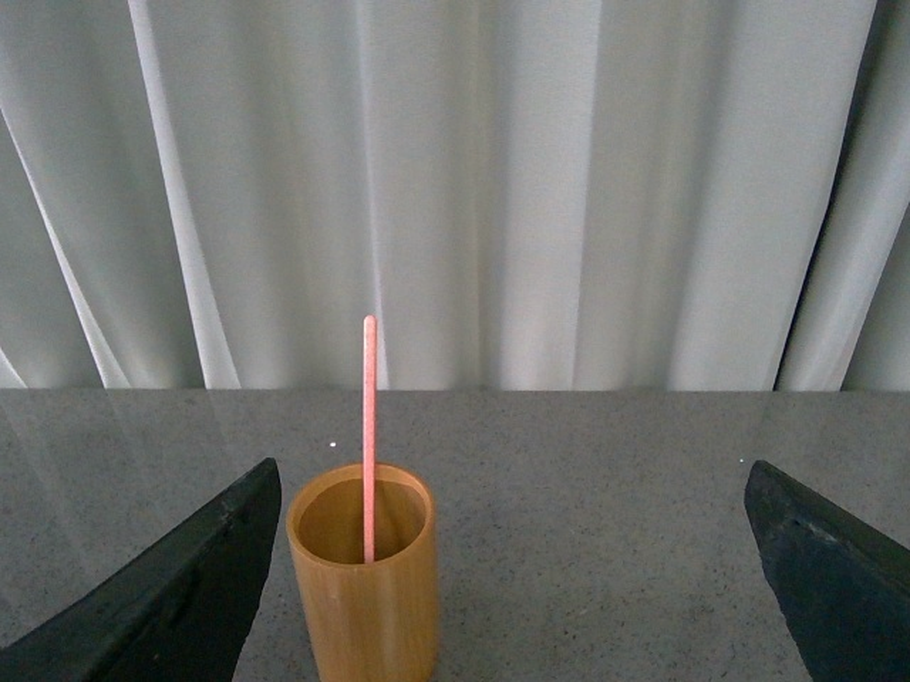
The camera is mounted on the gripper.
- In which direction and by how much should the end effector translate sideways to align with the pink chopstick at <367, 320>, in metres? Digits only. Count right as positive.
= -0.061
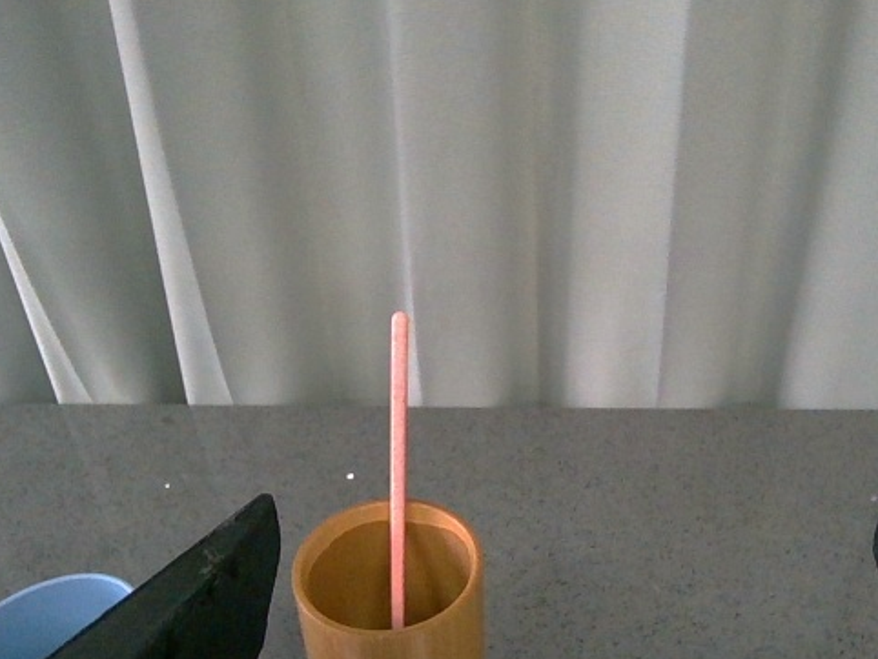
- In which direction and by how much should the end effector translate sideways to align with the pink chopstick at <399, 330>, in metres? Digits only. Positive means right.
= -0.057
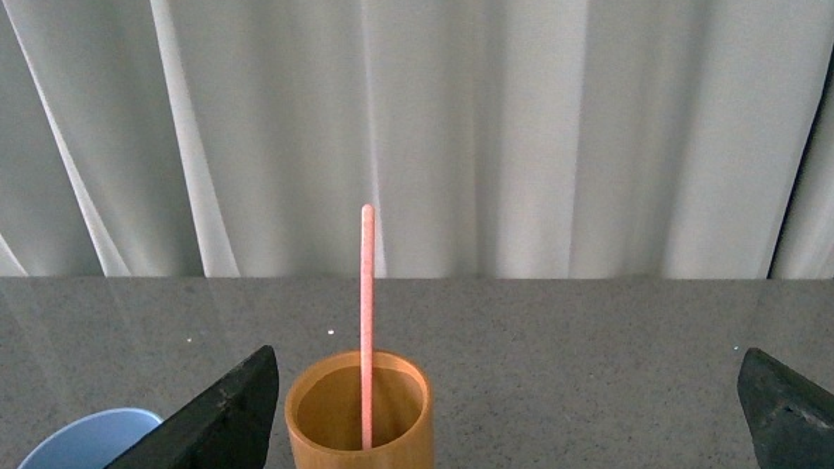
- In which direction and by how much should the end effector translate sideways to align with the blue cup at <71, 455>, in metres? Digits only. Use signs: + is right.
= -0.230
